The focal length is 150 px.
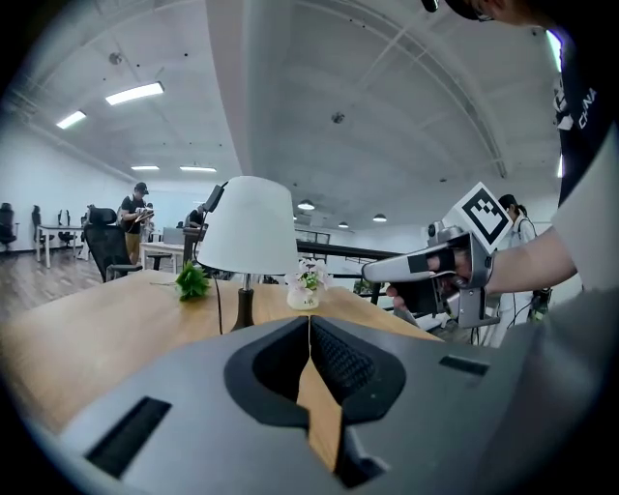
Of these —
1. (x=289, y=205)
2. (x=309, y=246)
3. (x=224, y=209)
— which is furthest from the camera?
(x=309, y=246)

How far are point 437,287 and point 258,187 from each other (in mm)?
324

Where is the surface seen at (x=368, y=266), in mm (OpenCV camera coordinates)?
(76, 26, 178)

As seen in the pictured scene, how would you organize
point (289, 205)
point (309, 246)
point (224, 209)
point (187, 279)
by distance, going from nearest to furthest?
1. point (224, 209)
2. point (289, 205)
3. point (187, 279)
4. point (309, 246)

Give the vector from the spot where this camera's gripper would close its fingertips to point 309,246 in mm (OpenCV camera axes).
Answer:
(-9, -53, 948)

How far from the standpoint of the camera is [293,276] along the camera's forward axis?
52.4 centimetres

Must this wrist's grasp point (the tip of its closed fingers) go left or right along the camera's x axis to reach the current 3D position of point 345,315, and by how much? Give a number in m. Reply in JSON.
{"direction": "right", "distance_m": 0.136}

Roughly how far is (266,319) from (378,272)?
0.416 metres

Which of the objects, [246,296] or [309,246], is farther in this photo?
[309,246]

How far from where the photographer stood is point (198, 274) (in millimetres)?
501

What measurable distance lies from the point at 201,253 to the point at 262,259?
120mm

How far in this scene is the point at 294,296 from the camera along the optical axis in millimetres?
547

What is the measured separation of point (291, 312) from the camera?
0.516m

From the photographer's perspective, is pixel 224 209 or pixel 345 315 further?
pixel 345 315

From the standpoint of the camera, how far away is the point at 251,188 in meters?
0.245

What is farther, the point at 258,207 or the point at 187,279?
the point at 187,279

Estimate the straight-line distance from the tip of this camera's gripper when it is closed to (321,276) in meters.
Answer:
0.425

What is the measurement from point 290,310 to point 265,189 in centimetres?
45.2

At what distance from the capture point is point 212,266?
0.709 feet

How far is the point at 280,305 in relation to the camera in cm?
56.2

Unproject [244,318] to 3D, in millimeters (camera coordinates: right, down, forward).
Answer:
(-152, 171, 306)

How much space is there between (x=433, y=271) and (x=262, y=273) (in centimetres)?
23.9

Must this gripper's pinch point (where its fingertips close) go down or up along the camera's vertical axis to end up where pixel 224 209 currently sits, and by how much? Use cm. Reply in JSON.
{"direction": "up", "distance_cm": 12.0}

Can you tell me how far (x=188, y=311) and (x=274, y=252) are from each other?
410 mm

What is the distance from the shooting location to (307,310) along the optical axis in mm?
549

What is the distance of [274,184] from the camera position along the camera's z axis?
263 mm

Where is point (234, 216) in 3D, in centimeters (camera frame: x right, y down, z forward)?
(-12.9, -5.2, 23.4)
